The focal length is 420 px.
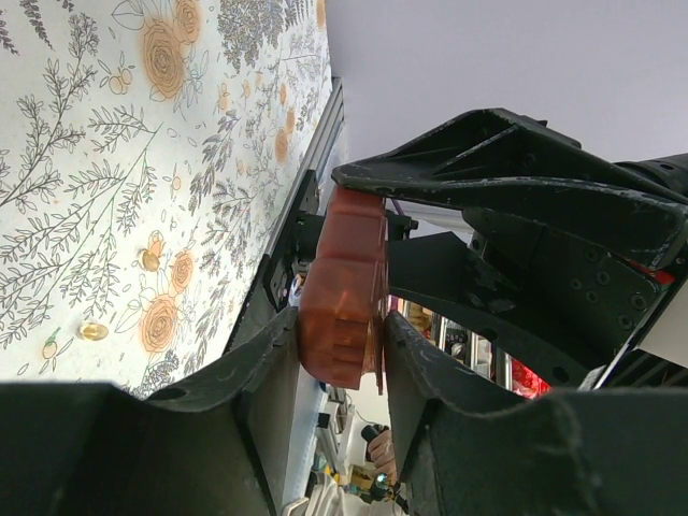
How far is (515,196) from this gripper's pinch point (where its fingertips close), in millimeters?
77

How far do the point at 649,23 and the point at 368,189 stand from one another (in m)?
0.62

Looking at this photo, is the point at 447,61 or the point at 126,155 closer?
the point at 126,155

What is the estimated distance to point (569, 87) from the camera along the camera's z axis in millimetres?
637

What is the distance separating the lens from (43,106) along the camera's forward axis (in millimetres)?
184

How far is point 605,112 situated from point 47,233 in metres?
0.75

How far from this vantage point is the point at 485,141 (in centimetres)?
17.5

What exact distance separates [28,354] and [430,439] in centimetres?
20.2

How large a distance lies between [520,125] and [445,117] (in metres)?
0.59

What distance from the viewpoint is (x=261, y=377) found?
84 mm

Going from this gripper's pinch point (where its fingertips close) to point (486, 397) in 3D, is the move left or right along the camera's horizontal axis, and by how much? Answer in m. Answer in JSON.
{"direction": "right", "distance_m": 0.026}

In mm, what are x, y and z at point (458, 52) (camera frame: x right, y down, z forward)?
(171, -317, 629)

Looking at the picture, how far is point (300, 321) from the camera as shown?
127 mm

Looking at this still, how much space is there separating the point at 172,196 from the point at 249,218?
133mm

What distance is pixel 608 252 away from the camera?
0.16 metres

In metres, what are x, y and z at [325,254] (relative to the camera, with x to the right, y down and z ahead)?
(-0.007, -0.003, 0.140)

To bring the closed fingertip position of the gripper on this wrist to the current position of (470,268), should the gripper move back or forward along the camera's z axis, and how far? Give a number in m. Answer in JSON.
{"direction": "forward", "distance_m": 0.059}

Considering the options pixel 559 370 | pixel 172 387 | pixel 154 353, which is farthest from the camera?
pixel 154 353

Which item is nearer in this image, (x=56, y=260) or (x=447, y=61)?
(x=56, y=260)

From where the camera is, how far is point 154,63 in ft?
0.82

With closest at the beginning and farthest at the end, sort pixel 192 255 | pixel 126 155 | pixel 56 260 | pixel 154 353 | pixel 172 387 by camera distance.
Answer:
pixel 172 387, pixel 56 260, pixel 126 155, pixel 154 353, pixel 192 255

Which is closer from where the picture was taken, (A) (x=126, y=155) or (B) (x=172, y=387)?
(B) (x=172, y=387)

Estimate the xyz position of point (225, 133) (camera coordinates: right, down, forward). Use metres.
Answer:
(-0.100, -0.106, 0.346)

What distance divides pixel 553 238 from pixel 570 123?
616 mm

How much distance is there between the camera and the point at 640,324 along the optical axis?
15.3 cm

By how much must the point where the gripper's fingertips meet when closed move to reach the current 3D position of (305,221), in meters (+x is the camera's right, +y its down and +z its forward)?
(-0.048, -0.070, 0.380)

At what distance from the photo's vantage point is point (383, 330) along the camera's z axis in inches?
5.57
